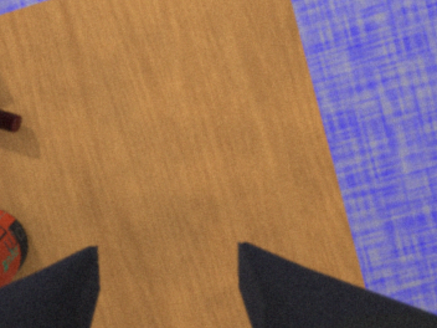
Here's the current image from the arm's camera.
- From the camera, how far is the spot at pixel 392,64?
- 31.4 centimeters
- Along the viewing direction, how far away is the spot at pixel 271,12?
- 28.9 centimeters
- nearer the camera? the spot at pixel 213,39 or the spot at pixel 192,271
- the spot at pixel 213,39
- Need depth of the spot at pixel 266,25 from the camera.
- 29.1 centimeters
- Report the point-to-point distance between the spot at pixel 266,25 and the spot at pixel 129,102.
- 12.9 centimeters
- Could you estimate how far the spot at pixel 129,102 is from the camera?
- 29.2 centimeters
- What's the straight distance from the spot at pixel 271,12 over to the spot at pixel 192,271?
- 23.0 centimeters
